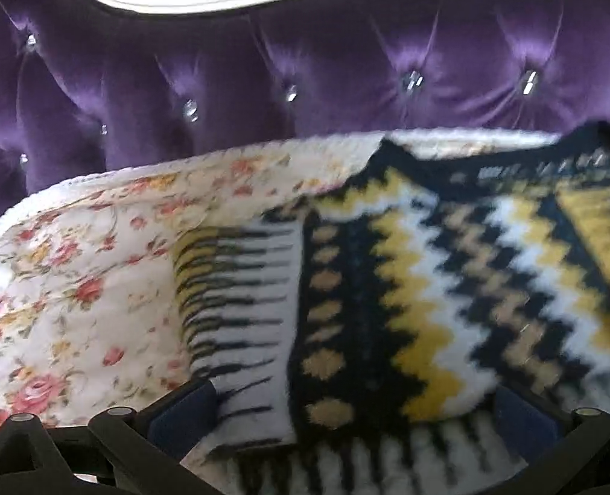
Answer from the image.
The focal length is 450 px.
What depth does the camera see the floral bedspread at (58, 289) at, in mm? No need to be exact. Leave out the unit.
255

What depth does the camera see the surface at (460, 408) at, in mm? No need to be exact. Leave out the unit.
132

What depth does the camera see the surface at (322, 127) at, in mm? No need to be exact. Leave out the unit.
364

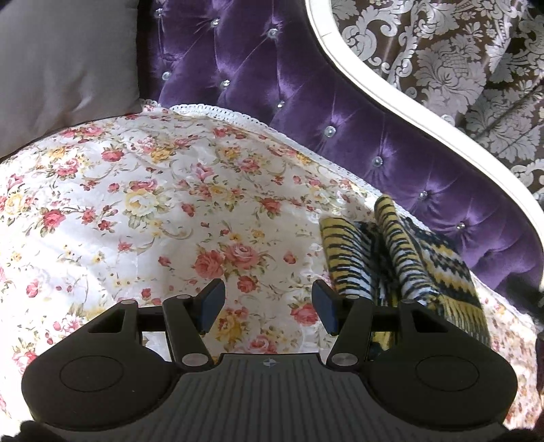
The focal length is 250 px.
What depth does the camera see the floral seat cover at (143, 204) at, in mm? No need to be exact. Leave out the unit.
206

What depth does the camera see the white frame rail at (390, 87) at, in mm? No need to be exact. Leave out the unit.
340

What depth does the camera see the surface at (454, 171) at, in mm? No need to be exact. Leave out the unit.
327

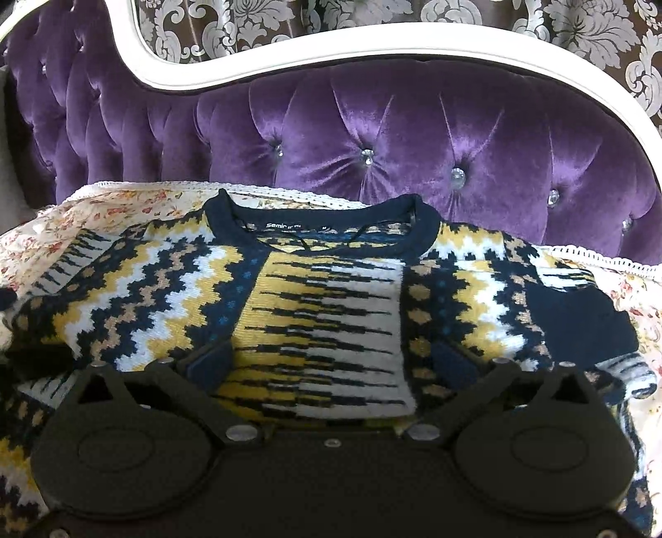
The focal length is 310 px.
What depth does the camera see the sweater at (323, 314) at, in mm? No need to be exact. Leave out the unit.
155

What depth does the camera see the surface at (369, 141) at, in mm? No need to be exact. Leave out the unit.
262

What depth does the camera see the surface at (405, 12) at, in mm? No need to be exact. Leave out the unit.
226

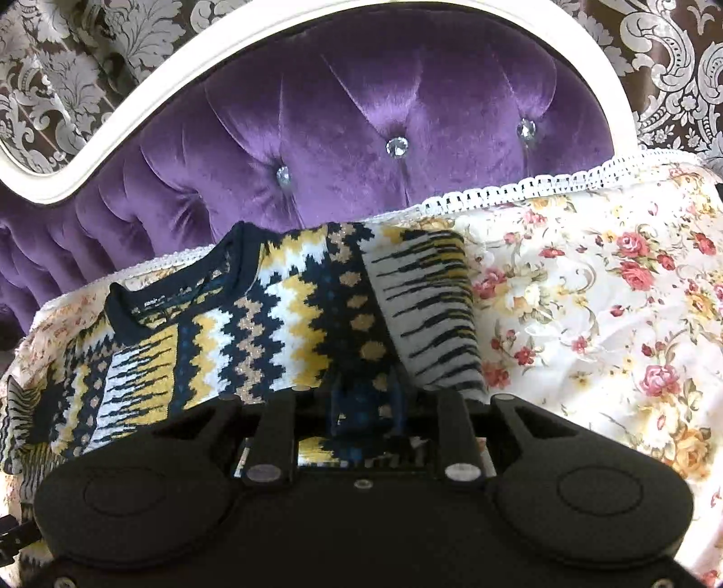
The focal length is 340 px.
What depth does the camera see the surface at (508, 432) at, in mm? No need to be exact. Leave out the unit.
70

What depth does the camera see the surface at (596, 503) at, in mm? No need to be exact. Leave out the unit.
39

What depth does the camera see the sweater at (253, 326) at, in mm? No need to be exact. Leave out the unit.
206

